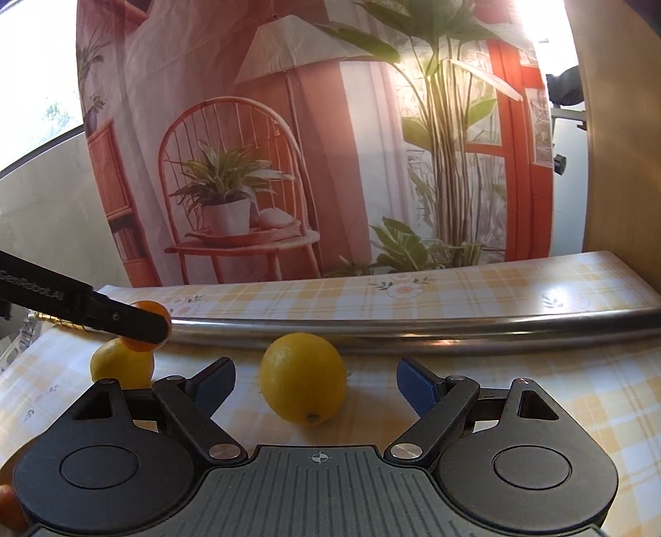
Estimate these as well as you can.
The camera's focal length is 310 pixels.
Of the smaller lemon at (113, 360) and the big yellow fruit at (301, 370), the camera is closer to the big yellow fruit.
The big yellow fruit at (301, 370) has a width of five centimetres.
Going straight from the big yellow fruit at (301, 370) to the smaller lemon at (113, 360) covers seventeen centimetres.
